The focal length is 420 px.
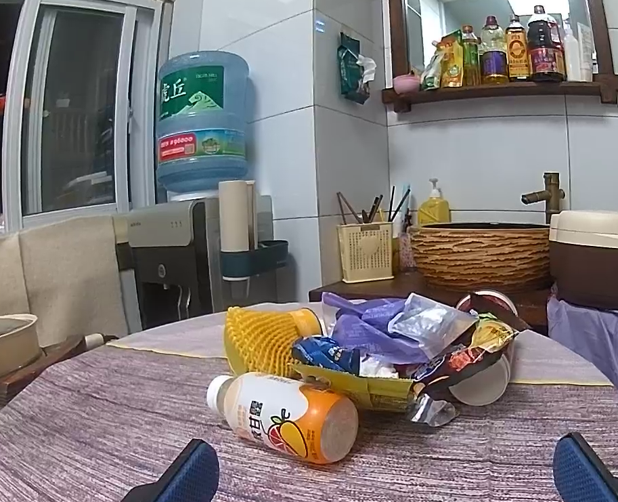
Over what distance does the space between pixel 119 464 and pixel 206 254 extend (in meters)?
0.711

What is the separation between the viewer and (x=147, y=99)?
1.224m

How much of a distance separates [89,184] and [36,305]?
389 mm

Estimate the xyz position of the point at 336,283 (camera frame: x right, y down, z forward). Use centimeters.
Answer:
(7.6, 8.9, 113.7)

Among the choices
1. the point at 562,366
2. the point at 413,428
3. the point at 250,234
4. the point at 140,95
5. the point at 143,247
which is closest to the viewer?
the point at 413,428

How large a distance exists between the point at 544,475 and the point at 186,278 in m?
0.917

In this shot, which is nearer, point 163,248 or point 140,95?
point 163,248

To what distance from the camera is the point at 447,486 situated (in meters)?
0.255

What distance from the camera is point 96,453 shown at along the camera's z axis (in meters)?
0.331

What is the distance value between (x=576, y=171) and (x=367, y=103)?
2.226 ft

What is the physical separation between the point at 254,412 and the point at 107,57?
4.225 feet

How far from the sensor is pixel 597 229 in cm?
62.3

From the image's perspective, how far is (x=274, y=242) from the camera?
1.112m

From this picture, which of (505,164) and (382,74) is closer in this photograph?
(505,164)

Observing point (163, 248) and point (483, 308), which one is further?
point (163, 248)

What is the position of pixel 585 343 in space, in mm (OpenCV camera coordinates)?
(510, 159, 635)

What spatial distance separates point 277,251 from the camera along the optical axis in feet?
3.531

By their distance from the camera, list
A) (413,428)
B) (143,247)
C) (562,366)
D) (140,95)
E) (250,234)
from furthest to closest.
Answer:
(140,95), (143,247), (250,234), (562,366), (413,428)

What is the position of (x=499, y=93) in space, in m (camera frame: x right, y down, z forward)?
(0.542, -0.497, 1.101)

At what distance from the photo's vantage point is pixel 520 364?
460mm

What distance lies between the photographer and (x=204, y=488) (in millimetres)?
97

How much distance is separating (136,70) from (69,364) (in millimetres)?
1020

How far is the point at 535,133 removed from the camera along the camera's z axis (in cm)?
108.9
